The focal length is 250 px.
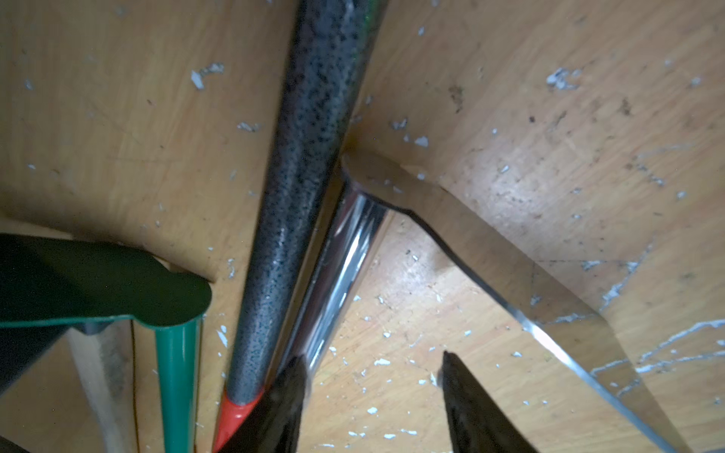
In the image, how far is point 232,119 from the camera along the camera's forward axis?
0.349ft

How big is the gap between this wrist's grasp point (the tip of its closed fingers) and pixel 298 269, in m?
0.047

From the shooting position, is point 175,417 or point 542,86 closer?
point 542,86

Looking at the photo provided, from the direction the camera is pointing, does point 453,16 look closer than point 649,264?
Yes

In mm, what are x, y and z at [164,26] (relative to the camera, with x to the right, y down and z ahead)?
(-77, -70, 96)

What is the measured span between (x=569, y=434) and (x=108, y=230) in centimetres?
29.3

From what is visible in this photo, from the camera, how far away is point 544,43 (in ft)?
0.255

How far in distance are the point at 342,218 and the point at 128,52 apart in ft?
0.362

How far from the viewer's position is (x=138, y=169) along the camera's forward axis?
5.00 inches

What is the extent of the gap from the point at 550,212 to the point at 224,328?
19.3cm

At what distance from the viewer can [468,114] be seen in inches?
3.53

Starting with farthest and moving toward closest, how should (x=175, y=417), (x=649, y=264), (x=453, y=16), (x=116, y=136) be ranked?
1. (x=175, y=417)
2. (x=116, y=136)
3. (x=649, y=264)
4. (x=453, y=16)

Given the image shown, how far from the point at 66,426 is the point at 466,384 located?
1.625 feet

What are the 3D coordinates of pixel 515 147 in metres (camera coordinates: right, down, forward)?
(0.053, -0.026, 0.091)

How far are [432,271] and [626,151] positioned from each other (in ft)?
0.259

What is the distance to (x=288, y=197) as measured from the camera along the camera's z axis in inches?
3.45

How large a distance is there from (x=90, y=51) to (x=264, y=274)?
0.114 metres

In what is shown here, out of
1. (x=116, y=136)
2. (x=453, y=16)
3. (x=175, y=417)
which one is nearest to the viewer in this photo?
(x=453, y=16)

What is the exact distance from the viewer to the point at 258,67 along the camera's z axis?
0.096 m

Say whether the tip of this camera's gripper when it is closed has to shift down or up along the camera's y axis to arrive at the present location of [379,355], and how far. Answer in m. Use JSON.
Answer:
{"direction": "down", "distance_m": 0.022}

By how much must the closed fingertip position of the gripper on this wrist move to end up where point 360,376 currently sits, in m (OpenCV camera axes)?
(-0.005, 0.040, 0.067)

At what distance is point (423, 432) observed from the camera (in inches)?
6.88

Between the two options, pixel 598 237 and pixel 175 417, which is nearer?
pixel 598 237

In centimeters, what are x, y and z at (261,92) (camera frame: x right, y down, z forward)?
(-4.1, -4.8, 10.0)

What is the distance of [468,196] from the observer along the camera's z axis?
10.2 cm

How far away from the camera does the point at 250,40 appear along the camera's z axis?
9.3 cm

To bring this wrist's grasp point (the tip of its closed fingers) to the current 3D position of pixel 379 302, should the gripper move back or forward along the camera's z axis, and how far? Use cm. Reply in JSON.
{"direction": "forward", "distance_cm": 3.9}
